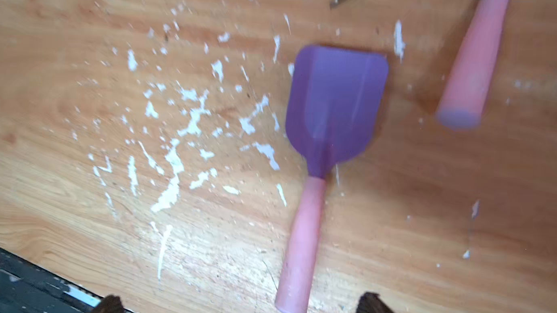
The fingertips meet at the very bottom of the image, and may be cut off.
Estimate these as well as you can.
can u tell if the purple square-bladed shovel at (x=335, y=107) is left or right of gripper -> right
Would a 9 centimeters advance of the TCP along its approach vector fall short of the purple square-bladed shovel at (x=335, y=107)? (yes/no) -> yes
